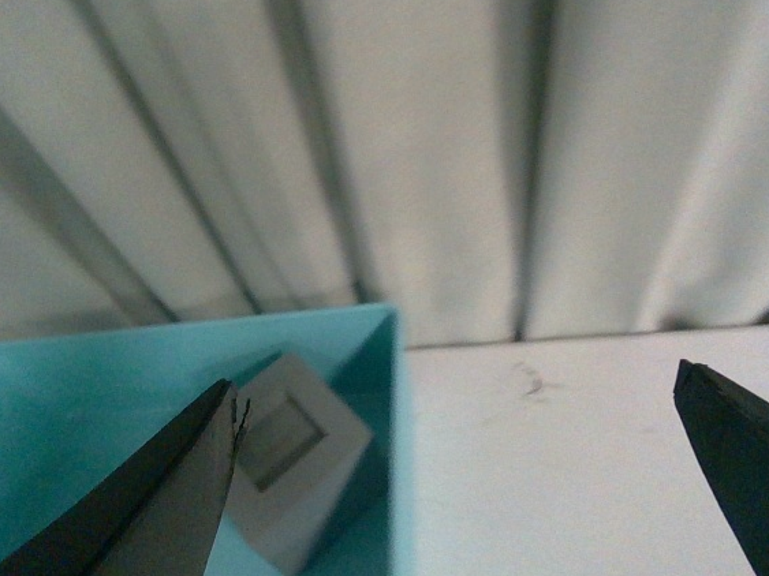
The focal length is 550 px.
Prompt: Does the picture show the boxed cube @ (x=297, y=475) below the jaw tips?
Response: Yes.

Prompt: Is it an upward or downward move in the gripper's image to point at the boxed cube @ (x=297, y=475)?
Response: Direction: down.

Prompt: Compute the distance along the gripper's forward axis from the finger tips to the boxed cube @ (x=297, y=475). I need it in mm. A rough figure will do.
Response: About 136 millimeters.

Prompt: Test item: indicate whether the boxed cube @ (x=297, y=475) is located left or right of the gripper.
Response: Looks like left.

